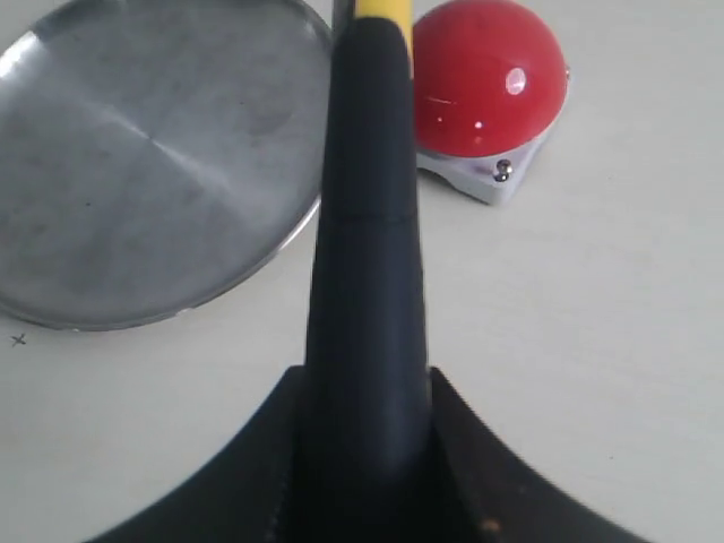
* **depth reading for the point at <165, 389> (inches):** 11.2
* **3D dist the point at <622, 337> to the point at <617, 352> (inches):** 0.3
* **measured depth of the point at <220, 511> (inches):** 2.6
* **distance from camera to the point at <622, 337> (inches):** 10.3
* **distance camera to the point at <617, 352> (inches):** 10.2
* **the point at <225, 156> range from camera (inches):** 13.5
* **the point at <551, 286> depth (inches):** 10.9
